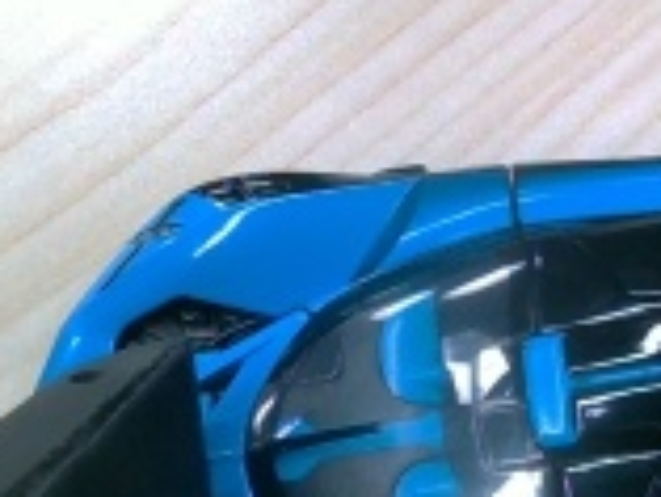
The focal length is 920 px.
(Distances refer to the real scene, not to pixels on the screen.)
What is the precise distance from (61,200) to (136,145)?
1.4 cm

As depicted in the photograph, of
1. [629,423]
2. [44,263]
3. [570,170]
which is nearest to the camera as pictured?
[629,423]

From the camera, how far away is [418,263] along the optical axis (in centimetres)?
10.1

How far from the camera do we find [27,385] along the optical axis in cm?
13.5

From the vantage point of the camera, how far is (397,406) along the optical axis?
0.312 ft

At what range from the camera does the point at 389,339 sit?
98 mm

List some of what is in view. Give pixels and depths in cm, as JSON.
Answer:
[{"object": "blue toy car", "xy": [654, 448], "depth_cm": 8.6}]

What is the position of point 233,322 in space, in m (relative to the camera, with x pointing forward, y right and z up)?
(0.097, -0.009, -0.008)

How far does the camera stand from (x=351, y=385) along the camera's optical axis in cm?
9.7

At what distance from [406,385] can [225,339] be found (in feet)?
0.062

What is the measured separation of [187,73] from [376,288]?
6.8 cm

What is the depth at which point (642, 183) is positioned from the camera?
0.344 ft

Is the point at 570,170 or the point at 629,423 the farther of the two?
the point at 570,170

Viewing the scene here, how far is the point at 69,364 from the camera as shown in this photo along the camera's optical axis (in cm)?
10.2

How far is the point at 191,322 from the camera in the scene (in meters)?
0.099

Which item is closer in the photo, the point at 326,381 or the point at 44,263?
the point at 326,381

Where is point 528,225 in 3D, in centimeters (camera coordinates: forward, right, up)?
(10.1, 2.2, 0.3)

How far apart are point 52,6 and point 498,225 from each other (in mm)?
96
